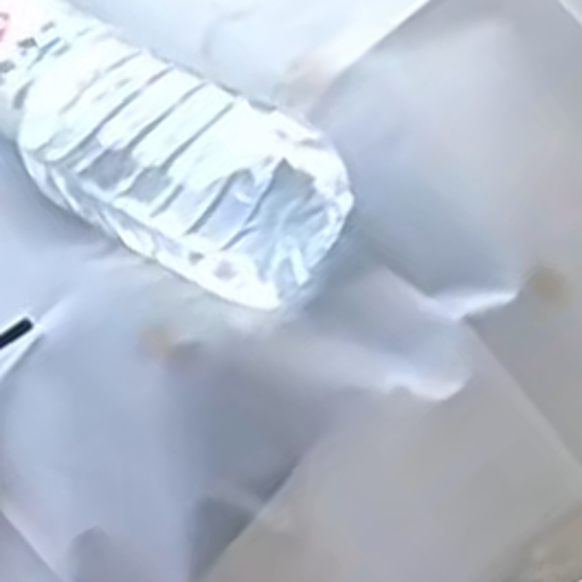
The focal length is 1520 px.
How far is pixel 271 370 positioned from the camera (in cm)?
51.6

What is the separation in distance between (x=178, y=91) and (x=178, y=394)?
0.370ft

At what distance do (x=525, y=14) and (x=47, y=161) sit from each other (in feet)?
0.612

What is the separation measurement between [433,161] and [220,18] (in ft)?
0.418

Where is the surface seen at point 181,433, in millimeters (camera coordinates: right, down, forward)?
(-36, 47, 505)

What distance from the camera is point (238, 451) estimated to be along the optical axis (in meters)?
0.504

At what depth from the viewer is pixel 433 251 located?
1.750 ft

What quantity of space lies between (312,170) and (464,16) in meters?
0.092

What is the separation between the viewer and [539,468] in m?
0.502

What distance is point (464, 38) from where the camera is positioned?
0.576 meters

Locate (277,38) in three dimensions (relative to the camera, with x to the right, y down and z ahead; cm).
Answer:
(-0.5, -9.8, 60.3)

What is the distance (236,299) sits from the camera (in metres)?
0.537

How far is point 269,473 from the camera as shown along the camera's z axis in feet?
1.654

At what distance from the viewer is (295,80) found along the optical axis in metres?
0.580

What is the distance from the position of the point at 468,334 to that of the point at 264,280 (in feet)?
0.246

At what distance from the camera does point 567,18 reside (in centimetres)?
58.0

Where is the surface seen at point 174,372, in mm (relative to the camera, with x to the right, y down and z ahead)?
(-39, 27, 514)
